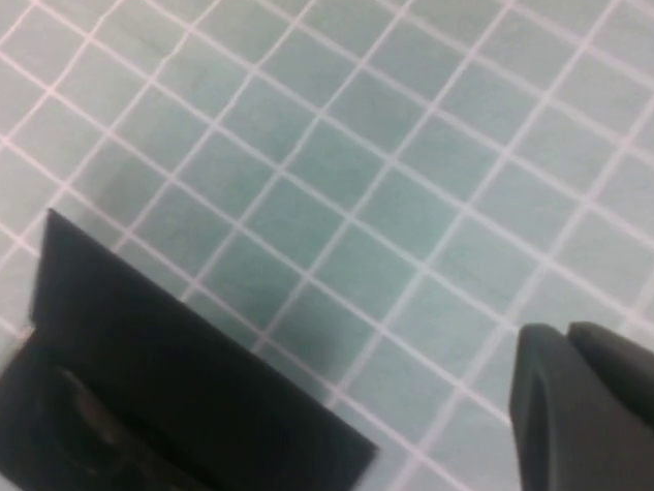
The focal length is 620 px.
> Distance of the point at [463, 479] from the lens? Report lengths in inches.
The range from the camera to the point at [463, 479] is 12.3 inches.
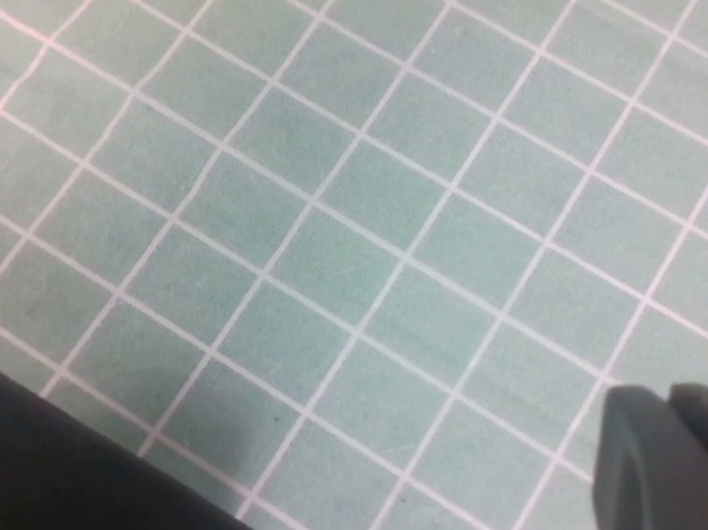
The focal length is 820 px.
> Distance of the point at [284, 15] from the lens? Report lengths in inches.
The range from the camera to the point at [284, 15] is 16.2 inches.
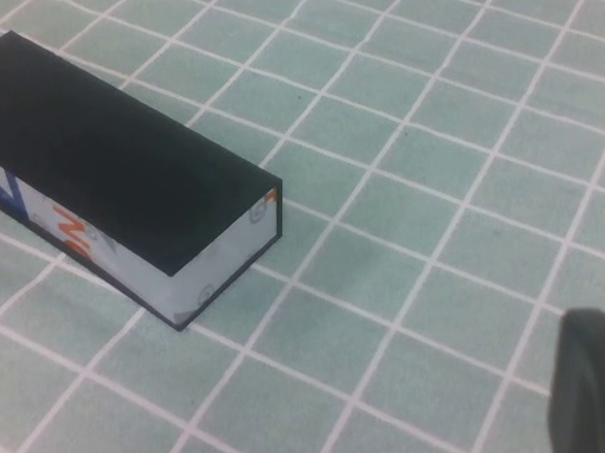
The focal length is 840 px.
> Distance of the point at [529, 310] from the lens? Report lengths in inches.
The range from the camera to the point at [529, 310] is 14.1 inches.
